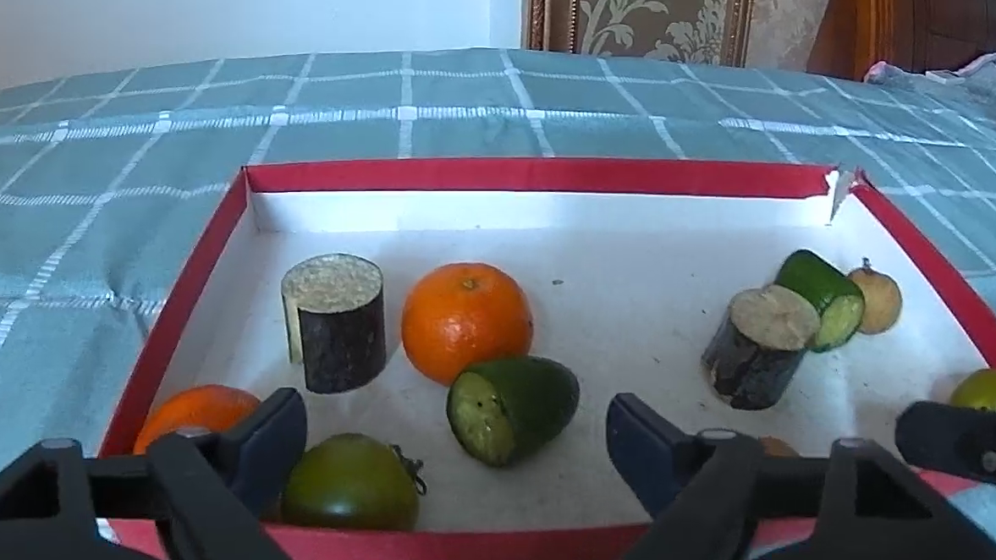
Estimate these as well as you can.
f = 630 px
Question: 1 inch of clearance, enough for the green fruit seen at (504, 407)? (yes/no)
Answer: no

Question: Looking at this photo, what's the depth of the green fruit seen at (504, 407)? Tell me briefly.
Answer: Around 6.6 inches.

